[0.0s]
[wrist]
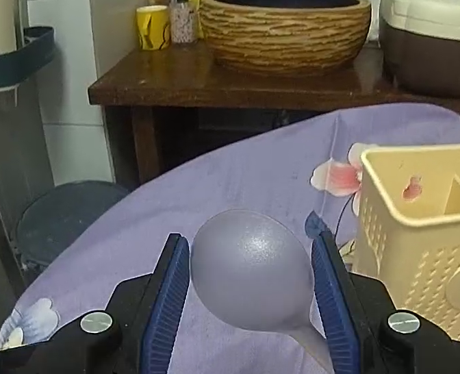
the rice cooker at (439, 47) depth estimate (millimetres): 648
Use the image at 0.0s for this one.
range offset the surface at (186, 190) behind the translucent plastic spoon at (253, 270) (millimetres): 348
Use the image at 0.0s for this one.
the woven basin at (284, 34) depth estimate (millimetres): 731
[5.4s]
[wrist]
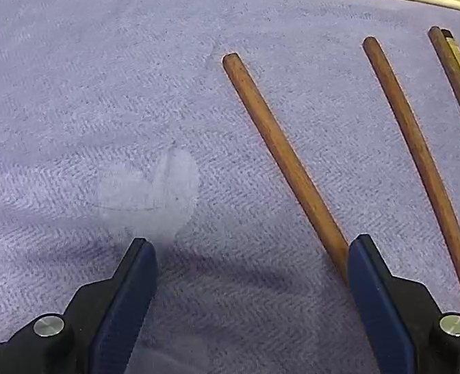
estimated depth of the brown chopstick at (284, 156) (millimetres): 156
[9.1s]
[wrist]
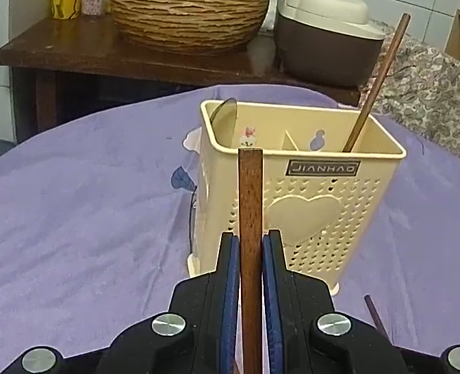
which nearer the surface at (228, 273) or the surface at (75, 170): surface at (228, 273)
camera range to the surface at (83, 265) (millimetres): 350
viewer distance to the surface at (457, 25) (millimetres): 1214
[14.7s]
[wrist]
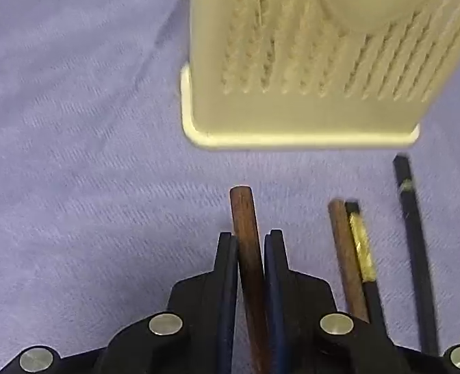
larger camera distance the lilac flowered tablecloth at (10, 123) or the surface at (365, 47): lilac flowered tablecloth at (10, 123)
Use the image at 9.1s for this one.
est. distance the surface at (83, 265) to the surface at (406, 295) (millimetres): 301
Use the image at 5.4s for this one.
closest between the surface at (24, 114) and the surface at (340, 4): surface at (24, 114)
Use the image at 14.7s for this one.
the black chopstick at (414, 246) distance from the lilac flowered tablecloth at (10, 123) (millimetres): 207
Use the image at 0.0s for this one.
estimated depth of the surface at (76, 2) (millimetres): 768
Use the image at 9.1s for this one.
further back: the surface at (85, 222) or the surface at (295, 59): surface at (295, 59)
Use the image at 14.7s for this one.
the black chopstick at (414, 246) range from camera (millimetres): 180
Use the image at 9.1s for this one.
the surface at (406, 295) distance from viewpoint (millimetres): 377
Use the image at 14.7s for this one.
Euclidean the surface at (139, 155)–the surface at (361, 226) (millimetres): 107
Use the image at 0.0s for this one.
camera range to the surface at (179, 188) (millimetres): 475
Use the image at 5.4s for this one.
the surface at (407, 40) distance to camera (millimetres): 209
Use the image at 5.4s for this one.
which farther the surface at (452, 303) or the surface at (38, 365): surface at (452, 303)
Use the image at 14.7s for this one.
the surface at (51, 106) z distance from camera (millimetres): 205
